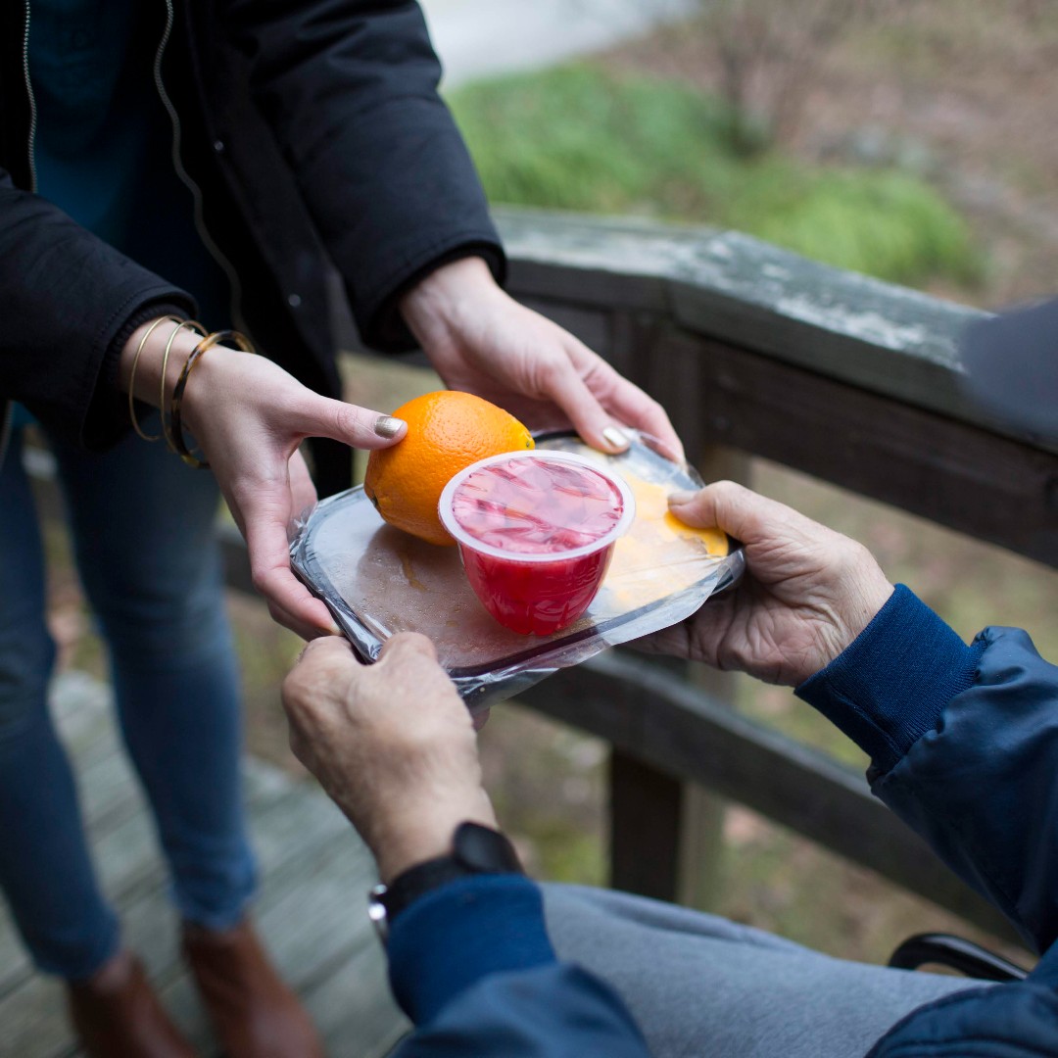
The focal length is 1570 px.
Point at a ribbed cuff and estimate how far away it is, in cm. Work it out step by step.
Position in the image: (894, 679)
Opposite edges: (843, 730), (947, 626)
Size in the image = √((947 - 843)² + (730 - 626)²) = 147 px
Actual size ≈ 6.6 cm
Depth = focal length × actual size / size in the image = 1570 × 6.6 / 147 = 70.5 cm
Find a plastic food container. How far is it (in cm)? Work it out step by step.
Position in the image: (455, 616)
Opposite edges: (318, 597), (741, 558)
Size in the image = √((741 - 318)² + (597 - 558)²) = 425 px
Actual size ≈ 19.6 cm
Depth = focal length × actual size / size in the image = 1570 × 19.6 / 425 = 72.4 cm
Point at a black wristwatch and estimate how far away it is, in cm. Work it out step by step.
Position in the image: (444, 871)
Opposite edges: (367, 912), (506, 838)
Size in the image = √((506 - 367)² + (912 - 838)²) = 157 px
Actual size ≈ 6.1 cm
Depth = focal length × actual size / size in the image = 1570 × 6.1 / 157 = 61.0 cm
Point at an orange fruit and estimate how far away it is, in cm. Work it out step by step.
Position in the image: (436, 457)
Opposite edges: (379, 512), (493, 405)
Size in the image = √((493 - 379)² + (512 - 405)²) = 156 px
Actual size ≈ 7.2 cm
Depth = focal length × actual size / size in the image = 1570 × 7.2 / 156 = 72.5 cm
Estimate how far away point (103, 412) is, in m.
0.775
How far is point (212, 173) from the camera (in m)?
0.829
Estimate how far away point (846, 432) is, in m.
0.877
